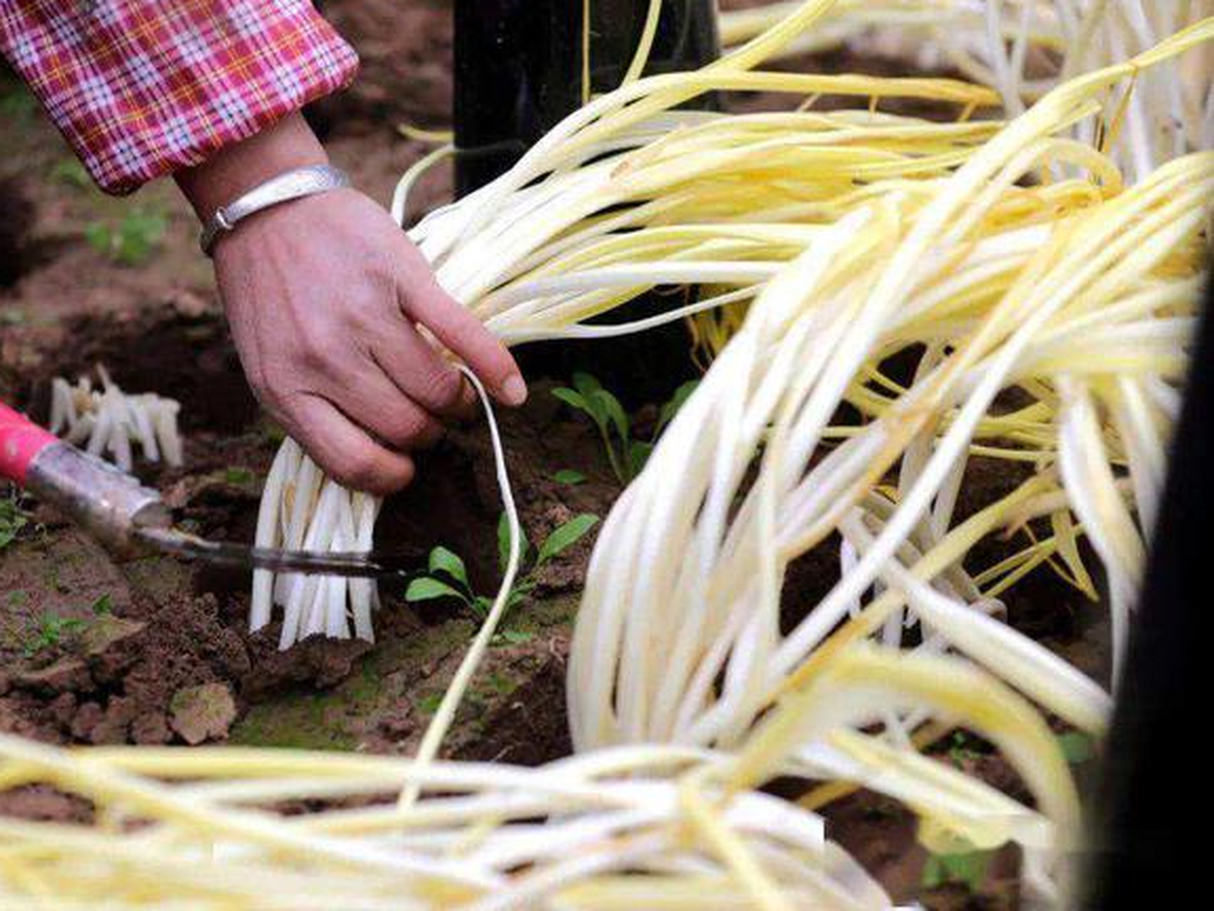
measured distance the garden tool at (70, 467) to the silver bracelet at (270, 199) = 14.8 centimeters
the silver bracelet at (270, 199) tip-to-tip length = 6.6 centimeters
